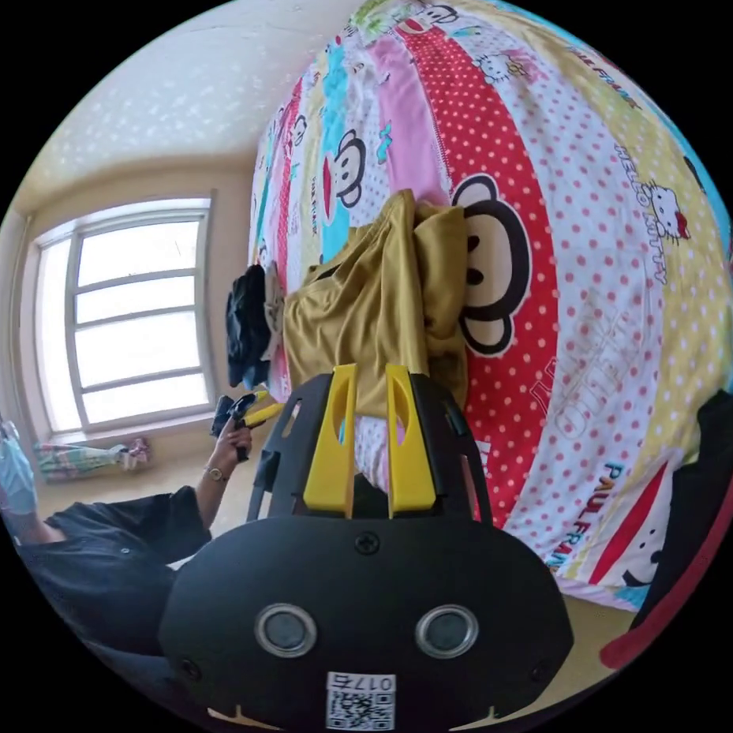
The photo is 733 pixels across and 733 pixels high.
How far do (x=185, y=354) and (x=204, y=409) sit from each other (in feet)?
1.56

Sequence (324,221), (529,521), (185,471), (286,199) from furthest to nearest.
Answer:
(185,471) → (286,199) → (324,221) → (529,521)

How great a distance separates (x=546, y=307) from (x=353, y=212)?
36.0 centimetres

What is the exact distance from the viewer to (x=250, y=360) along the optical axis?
32.06 inches

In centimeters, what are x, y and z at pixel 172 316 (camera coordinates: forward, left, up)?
(133.4, 154.0, 41.6)

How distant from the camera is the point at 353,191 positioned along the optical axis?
1.145 ft

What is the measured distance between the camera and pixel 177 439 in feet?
4.45

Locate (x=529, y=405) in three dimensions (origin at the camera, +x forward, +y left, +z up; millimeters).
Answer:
(184, -163, -37)

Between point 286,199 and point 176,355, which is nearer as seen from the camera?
point 286,199

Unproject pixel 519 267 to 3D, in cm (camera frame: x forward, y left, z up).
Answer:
(17.2, -14.7, 9.6)

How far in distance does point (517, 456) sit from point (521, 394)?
0.07 metres

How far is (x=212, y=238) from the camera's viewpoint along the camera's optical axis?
1.32m

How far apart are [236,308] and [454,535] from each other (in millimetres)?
850

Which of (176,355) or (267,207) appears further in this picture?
(176,355)

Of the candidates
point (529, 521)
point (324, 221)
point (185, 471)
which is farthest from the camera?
point (185, 471)

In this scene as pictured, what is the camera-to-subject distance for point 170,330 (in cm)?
134.7

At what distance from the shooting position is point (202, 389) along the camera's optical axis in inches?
61.29

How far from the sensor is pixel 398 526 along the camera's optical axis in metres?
0.05

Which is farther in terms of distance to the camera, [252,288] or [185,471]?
[185,471]

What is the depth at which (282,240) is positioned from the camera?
0.64 metres

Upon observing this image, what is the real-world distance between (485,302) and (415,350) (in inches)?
3.65

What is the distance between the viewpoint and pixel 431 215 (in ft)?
0.70

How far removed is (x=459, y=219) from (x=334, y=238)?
29.9 cm
